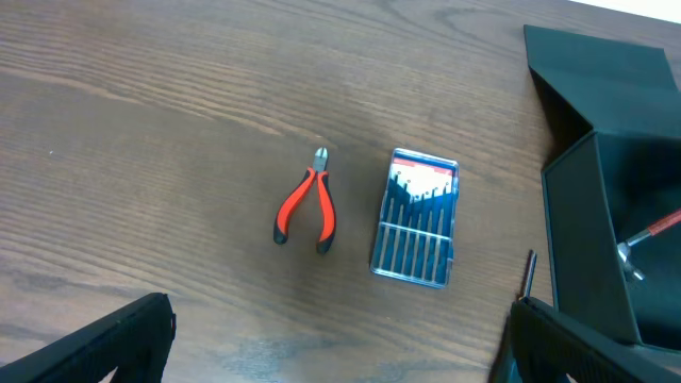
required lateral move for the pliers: Left
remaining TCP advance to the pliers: 251 mm
